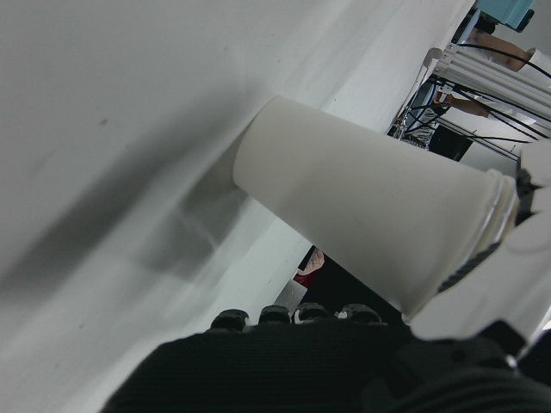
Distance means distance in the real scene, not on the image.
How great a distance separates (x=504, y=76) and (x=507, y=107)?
5.7 cm

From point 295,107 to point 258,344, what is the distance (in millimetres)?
125

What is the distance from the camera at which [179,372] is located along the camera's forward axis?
87 millimetres

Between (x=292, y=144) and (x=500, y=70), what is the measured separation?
0.746 metres

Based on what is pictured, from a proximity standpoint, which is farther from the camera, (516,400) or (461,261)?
(461,261)

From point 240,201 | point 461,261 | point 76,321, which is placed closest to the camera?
point 461,261

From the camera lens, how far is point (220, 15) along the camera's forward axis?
0.413 ft

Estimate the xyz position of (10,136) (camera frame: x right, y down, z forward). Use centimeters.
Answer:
(-5.7, -1.6, 8.5)

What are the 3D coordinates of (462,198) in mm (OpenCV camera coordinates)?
(57, -3, 122)

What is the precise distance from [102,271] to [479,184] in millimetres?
130

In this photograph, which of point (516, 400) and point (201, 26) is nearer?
point (516, 400)

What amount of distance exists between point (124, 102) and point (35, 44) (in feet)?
0.102

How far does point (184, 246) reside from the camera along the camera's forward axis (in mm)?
196

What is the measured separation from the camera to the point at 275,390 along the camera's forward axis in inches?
3.21

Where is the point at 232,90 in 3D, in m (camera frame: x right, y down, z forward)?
(-0.018, -0.046, 0.156)

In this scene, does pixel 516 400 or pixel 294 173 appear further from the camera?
pixel 294 173

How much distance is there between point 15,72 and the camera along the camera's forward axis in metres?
0.079

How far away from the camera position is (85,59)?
91mm

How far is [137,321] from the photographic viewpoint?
19.4 cm

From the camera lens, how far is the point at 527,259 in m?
0.085

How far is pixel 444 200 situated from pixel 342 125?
6.1 cm

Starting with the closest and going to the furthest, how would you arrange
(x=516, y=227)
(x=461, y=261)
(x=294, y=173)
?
(x=516, y=227) < (x=461, y=261) < (x=294, y=173)

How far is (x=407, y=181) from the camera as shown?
13.1 centimetres
